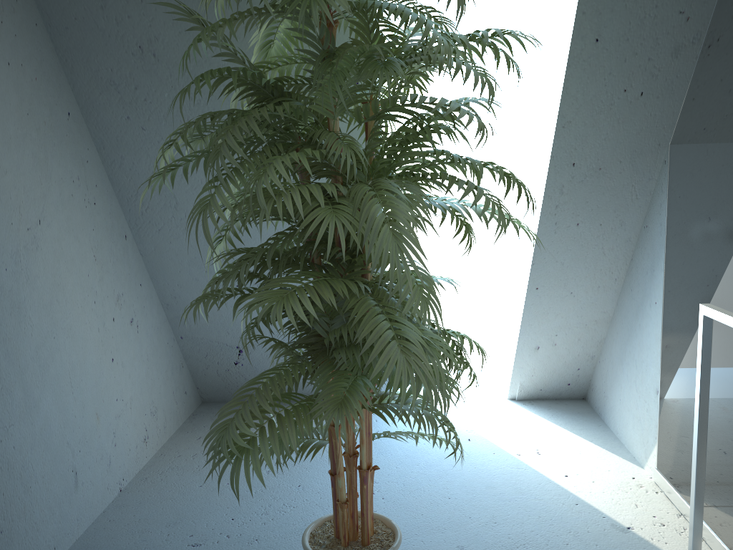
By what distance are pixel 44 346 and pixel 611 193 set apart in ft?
7.23

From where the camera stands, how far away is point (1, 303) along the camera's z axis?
1896 millimetres

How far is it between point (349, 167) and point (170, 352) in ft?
7.17

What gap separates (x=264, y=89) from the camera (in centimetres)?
164

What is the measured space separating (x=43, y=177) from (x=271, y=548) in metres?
1.49

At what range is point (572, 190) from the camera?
8.48 feet

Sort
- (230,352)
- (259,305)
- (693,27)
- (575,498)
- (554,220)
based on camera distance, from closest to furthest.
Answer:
(259,305)
(693,27)
(575,498)
(554,220)
(230,352)

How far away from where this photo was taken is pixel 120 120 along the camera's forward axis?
2.41m

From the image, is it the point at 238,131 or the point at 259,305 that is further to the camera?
the point at 238,131

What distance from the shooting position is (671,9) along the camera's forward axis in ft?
6.77

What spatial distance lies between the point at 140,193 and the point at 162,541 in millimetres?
1367

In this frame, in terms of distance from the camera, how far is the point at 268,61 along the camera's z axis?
1772 mm

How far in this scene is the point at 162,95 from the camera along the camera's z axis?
91.9 inches

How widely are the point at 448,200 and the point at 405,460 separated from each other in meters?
1.57

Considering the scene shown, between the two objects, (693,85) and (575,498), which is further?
(575,498)

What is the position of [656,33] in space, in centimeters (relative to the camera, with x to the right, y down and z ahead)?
(97, -81, 212)

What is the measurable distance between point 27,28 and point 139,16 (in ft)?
1.16

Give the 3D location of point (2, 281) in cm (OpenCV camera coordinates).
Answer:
(-109, 2, 190)

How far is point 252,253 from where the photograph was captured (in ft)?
5.22

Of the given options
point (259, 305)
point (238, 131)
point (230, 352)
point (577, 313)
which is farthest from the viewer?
point (230, 352)

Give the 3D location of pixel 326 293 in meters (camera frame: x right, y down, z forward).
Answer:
(-0.08, 0.04, 1.33)

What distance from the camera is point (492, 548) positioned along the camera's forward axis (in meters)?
2.18

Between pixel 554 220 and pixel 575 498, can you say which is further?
pixel 554 220
